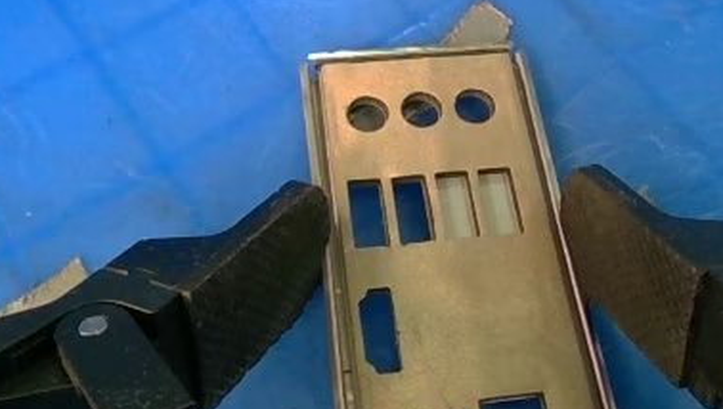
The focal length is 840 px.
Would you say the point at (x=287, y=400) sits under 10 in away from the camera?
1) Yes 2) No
1
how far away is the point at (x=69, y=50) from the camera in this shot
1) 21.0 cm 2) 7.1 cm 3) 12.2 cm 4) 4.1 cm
1
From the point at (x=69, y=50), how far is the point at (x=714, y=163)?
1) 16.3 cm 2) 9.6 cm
1
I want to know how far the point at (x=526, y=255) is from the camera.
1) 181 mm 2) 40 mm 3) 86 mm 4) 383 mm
1
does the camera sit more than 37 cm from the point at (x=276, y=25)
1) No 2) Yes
1
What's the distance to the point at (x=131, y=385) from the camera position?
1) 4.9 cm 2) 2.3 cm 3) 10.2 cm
3
